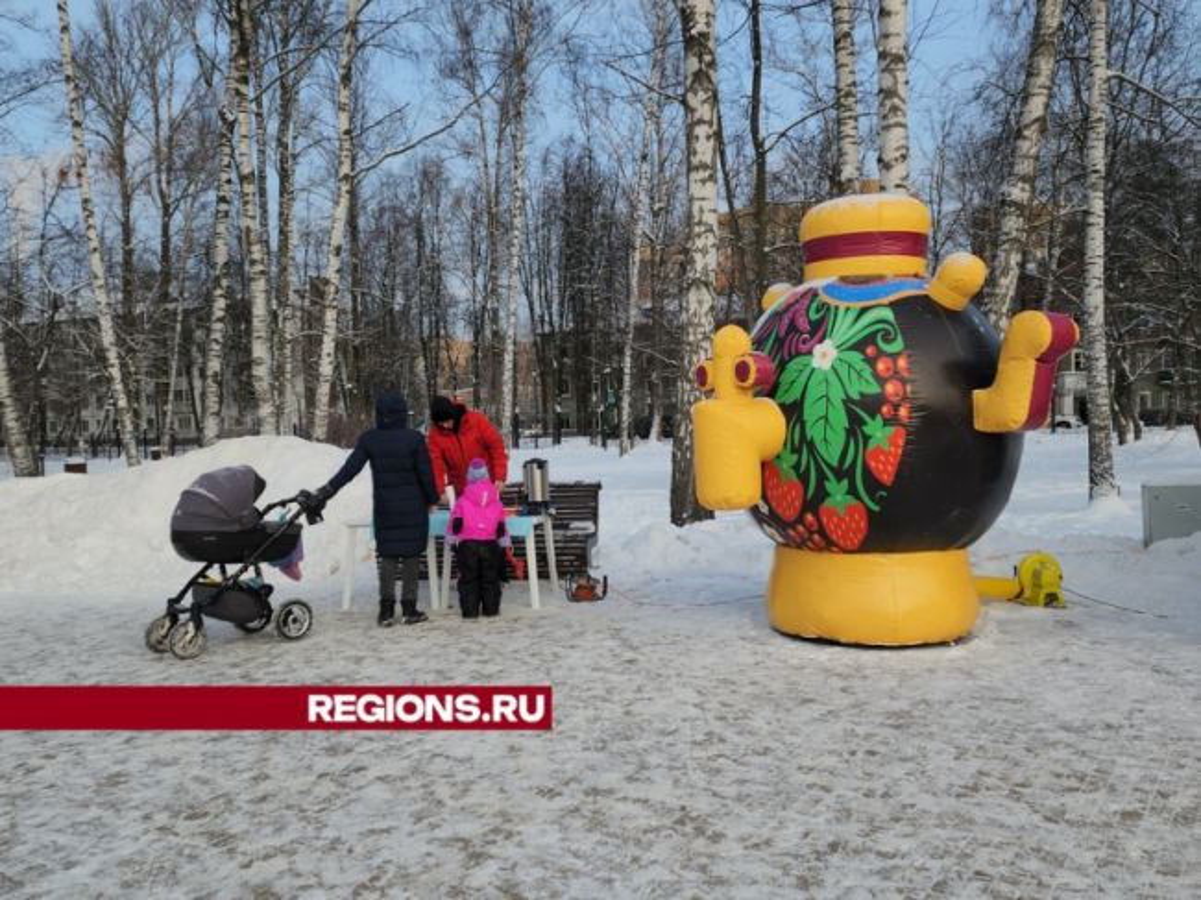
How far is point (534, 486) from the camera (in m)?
8.008
